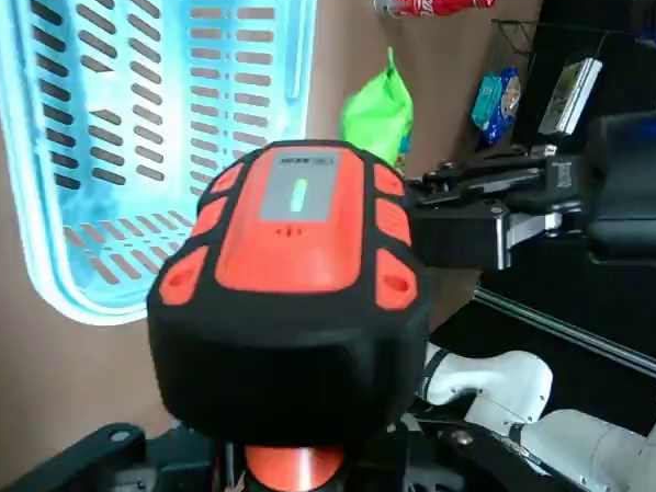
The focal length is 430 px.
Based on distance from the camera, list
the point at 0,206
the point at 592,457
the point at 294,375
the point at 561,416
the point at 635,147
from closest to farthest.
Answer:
the point at 294,375 < the point at 635,147 < the point at 0,206 < the point at 592,457 < the point at 561,416

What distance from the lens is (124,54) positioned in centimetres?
43.4

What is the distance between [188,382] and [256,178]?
0.054 meters

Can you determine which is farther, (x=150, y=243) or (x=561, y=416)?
(x=561, y=416)

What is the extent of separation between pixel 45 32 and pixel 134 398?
45.0cm

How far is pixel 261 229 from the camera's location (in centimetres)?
9.1

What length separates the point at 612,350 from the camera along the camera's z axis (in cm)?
121.9

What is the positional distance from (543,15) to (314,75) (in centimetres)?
85.3

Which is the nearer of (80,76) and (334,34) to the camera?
(80,76)

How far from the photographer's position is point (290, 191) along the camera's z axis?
4.03 inches

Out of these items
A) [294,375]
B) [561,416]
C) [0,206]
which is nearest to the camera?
[294,375]

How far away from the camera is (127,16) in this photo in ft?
1.393

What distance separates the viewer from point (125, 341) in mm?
546

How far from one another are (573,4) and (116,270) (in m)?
1.244

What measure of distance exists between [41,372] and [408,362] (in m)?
0.542

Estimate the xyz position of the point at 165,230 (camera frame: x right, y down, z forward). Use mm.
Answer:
(-175, -16, 456)

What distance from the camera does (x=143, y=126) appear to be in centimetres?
47.1

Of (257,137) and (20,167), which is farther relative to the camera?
(257,137)

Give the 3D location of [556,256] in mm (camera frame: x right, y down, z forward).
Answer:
(696, 34, 1289)

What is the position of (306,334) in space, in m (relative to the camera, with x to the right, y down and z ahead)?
(-0.004, 0.015, 0.070)

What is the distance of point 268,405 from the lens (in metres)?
0.074

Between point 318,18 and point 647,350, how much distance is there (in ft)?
4.079

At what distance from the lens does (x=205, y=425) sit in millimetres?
78
